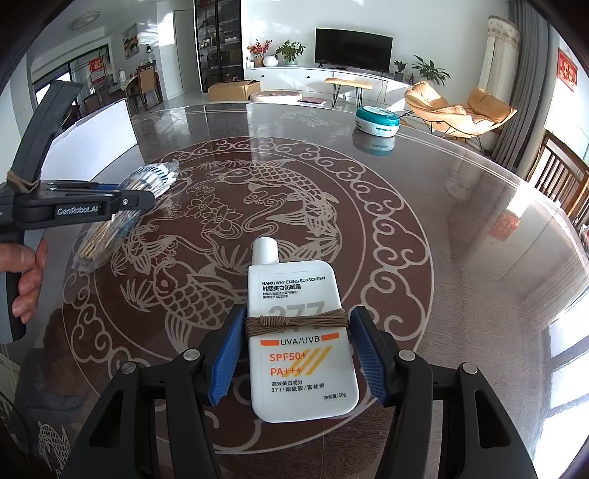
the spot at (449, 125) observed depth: 111 centimetres
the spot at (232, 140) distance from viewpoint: 29 centimetres
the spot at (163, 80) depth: 261 centimetres
